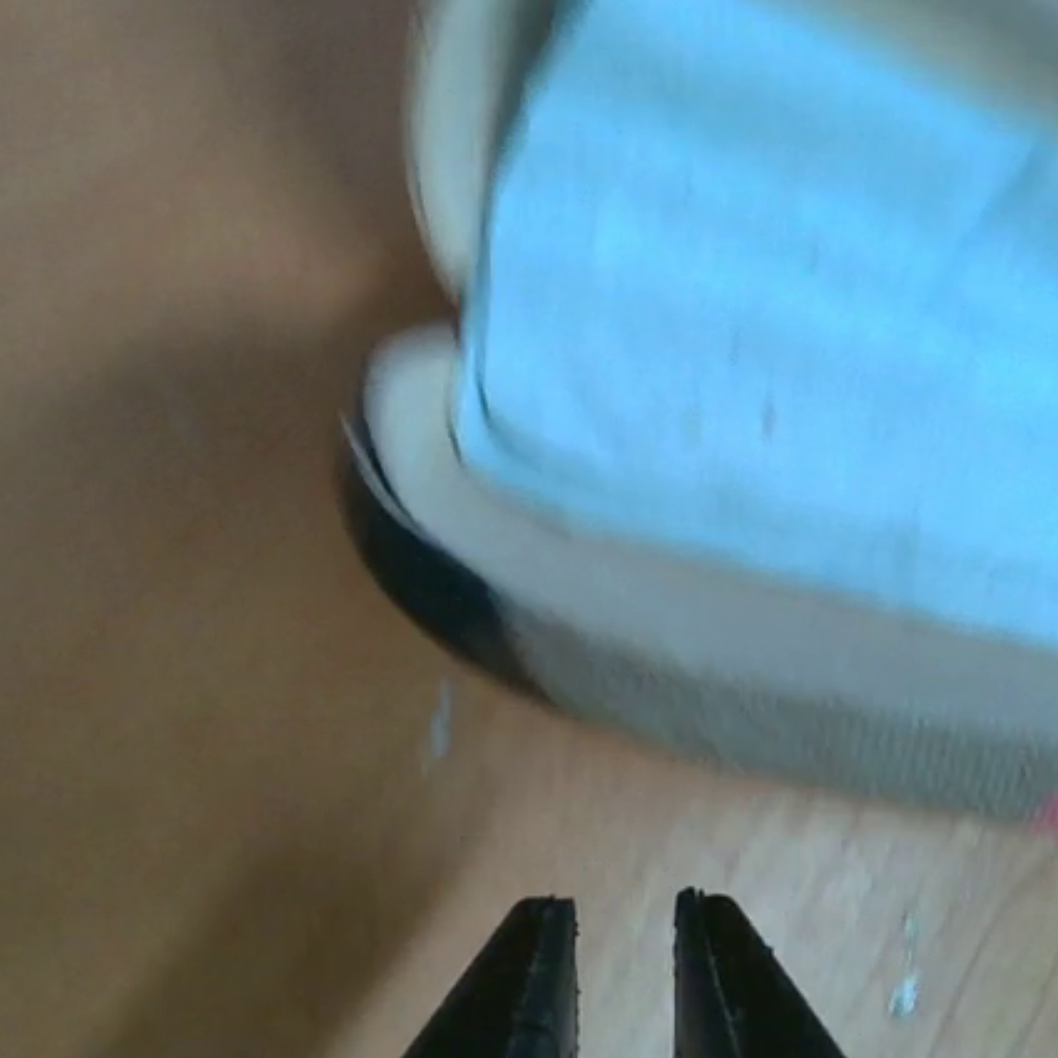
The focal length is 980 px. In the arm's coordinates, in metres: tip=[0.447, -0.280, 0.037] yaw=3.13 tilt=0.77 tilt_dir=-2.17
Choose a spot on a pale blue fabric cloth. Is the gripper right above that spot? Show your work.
Pale blue fabric cloth: at (815, 324)
Where the gripper would land: (528, 925)
Error right in the image ≈ 0.040 m
Error up in the image ≈ 0.082 m
Image right, in the arm's axes = (cos(yaw), sin(yaw)) = (cos(3.13), sin(3.13)) = (-1.000, 0.012)
Image up, in the arm's axes = (-sin(yaw), cos(yaw)) = (-0.012, -1.000)
Move = error right × image right + error up × image up = 0.040 × (-1.000, 0.012) + 0.082 × (-0.012, -1.000) = (-0.041, -0.082) m
Target = tip + move = (0.447, -0.280) + (-0.041, -0.082) = (0.406, -0.362) m
Distance to move = √((-0.041)² + (-0.082)²) = 0.092 m
Lined up (within 0.02 m)? 0.092 ≥ 0.02, so no
